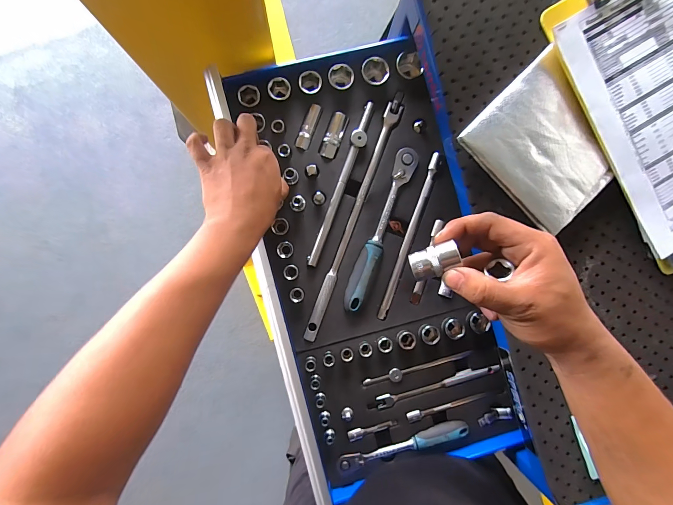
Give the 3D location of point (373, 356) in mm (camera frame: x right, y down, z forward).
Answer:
(52, 145, 433)

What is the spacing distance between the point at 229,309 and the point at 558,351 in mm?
1156

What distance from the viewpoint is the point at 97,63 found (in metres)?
1.246

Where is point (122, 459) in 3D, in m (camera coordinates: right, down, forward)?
(-0.149, 0.145, 0.217)

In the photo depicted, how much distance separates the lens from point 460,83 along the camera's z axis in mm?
365

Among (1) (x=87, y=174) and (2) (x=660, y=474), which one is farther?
(1) (x=87, y=174)

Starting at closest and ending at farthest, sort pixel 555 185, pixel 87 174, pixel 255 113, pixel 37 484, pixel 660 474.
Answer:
pixel 37 484
pixel 660 474
pixel 555 185
pixel 255 113
pixel 87 174

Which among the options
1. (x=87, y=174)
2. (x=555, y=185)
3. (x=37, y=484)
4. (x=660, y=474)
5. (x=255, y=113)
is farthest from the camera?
(x=87, y=174)

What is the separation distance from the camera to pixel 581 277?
1.241ft

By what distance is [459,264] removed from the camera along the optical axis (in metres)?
0.245

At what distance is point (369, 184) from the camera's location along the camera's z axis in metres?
0.445

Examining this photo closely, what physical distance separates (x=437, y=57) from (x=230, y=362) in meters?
1.233

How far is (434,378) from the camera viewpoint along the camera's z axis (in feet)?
1.454

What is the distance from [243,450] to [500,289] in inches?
55.44

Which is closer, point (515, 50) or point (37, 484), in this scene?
point (37, 484)

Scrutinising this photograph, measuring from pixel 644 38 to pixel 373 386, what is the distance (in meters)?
0.537

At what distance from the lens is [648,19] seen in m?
0.356

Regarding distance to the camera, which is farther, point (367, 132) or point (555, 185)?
point (367, 132)

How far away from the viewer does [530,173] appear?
1.155 ft

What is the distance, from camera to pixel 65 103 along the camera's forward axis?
1202mm

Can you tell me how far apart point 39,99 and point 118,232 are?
574mm

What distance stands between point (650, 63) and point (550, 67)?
115mm

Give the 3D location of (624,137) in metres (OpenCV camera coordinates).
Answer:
(0.334, -0.134, 0.361)
